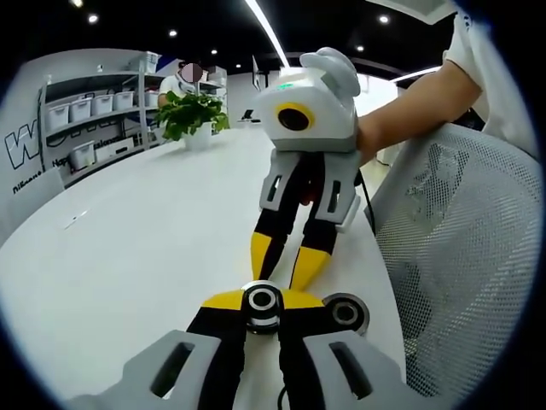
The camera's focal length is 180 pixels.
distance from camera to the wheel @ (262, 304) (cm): 12.0
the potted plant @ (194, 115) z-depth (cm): 66.6
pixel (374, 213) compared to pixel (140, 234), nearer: pixel (140, 234)
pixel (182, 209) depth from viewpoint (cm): 27.4
